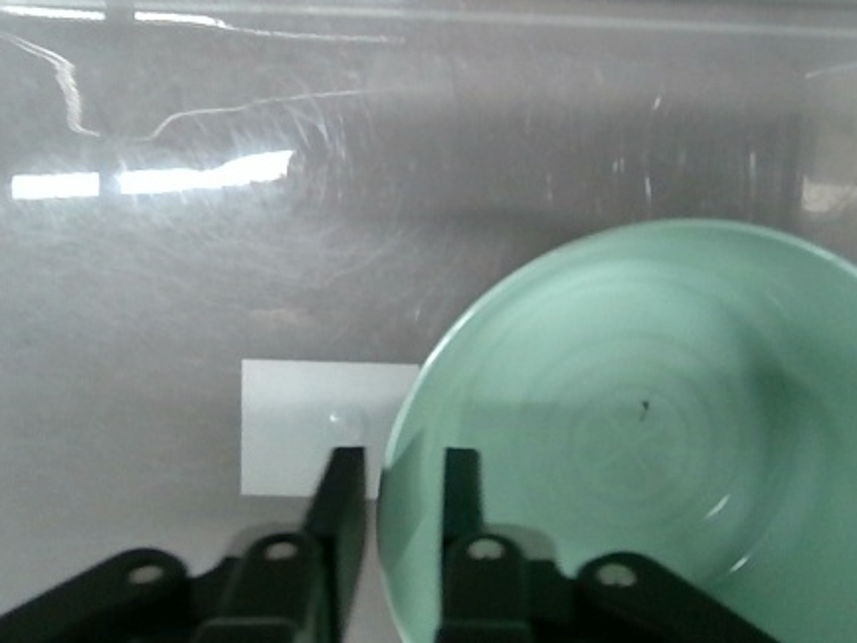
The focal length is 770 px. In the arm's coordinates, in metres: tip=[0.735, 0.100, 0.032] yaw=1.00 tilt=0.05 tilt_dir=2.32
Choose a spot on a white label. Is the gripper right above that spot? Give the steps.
White label: pixel (305, 424)
Going straight down, the gripper lands at: (401, 523)
Offset right in the image ≈ -0.026 m
Offset up in the image ≈ 0.012 m
Image right, in the arm's axes = (cos(yaw), sin(yaw)) = (cos(1.00), sin(1.00)) = (0.540, 0.841)
Image up, in the arm's axes = (-sin(yaw), cos(yaw)) = (-0.841, 0.540)
Move = offset right · image right + offset up · image up = -0.026 · (0.540, 0.841) + 0.012 · (-0.841, 0.540) = (-0.024, -0.015) m
New position = tip + move = (0.735, 0.100) + (-0.024, -0.015) = (0.711, 0.085) m
Distance to move = √((-0.024)² + (-0.015)²) = 0.028 m
Lined up (within 0.02 m)? 0.028 ≥ 0.02, so no
